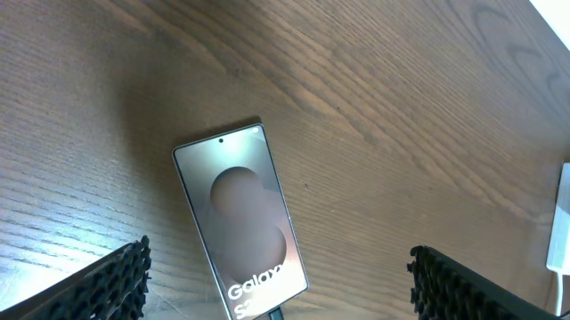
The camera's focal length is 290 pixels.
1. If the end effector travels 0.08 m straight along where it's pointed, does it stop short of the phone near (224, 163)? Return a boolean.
True
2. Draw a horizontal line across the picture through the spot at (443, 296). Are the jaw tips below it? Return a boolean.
False
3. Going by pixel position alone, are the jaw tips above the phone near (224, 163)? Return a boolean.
False
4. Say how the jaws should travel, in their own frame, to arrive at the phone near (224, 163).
0.050 m to the left; 0.033 m down; 0.138 m forward
